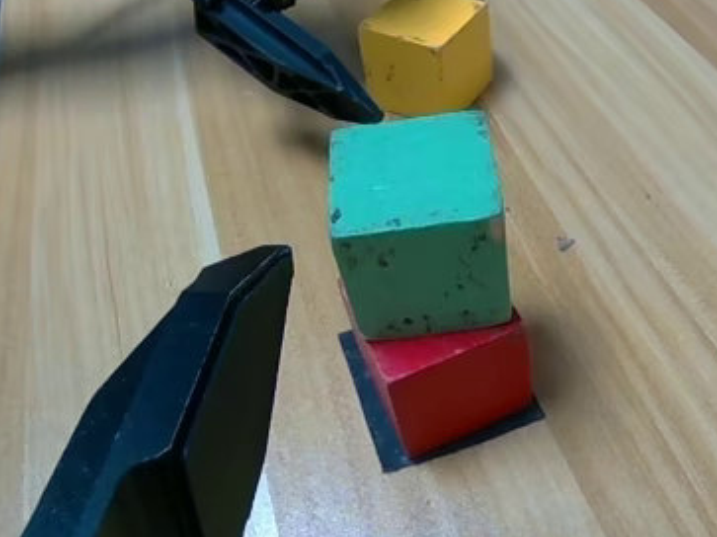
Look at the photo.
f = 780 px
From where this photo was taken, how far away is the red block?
20.6 cm
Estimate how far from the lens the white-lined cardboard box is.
I'd need a view that shows the white-lined cardboard box, and this one doesn't.
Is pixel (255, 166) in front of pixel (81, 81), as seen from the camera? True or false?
True
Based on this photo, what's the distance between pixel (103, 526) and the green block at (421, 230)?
11.1 cm
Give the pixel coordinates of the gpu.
I don't see any gpu in this image.
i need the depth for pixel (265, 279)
11.7 cm
